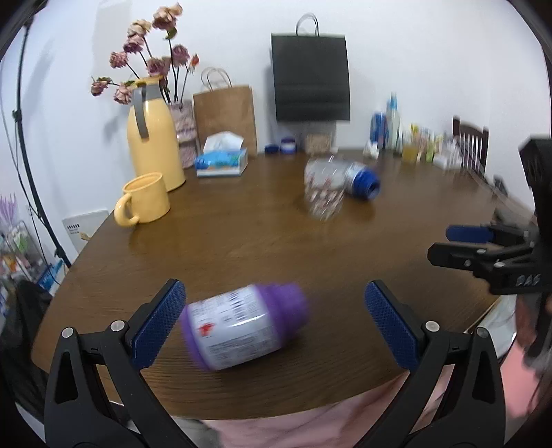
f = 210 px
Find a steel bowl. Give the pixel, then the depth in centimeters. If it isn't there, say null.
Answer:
null
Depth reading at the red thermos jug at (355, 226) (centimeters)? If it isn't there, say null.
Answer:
null
What depth does the camera see the white label at (243, 326) at (centimeters)? If it isn't there, say null.
Answer:
12.7cm.
How far back from the lens is the yellow jug at (154, 138) (centimeters)? If it isn't there, say null.
Answer:
Estimated at 41.7cm.
What is the direct line distance between the brown table at (242, 248) and the spot at (455, 211) (centimeters)? If it isn't there, say null.
Answer:
Estimated: 47.0cm.
Point to the tissue box, then give the depth in centimeters. If it isn't there, say null.
Answer:
(223, 160), 53.1cm
